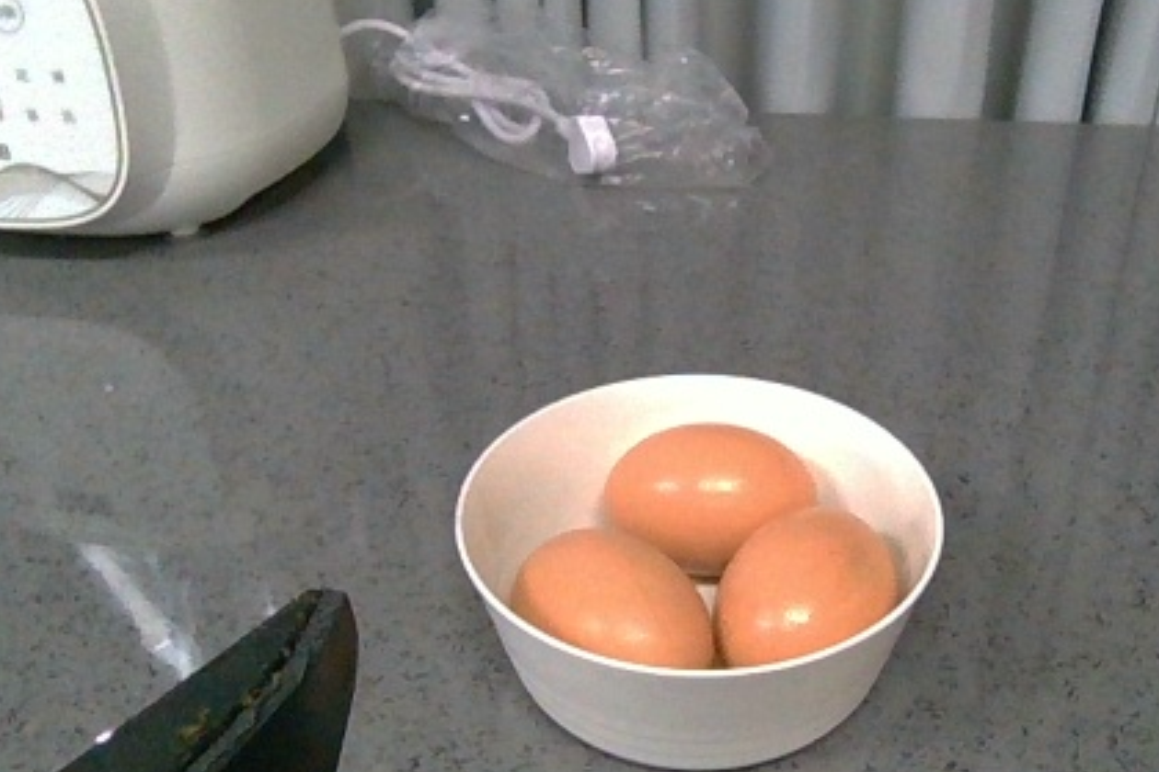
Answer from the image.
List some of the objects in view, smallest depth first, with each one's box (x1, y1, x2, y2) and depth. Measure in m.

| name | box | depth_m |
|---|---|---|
| brown egg | [508, 529, 715, 670] | 0.250 |
| brown egg | [715, 507, 900, 667] | 0.252 |
| brown egg | [602, 425, 817, 576] | 0.291 |
| white bowl | [455, 375, 944, 769] | 0.300 |
| clear plastic bag | [345, 0, 767, 187] | 0.650 |
| white power cable | [342, 19, 577, 146] | 0.673 |

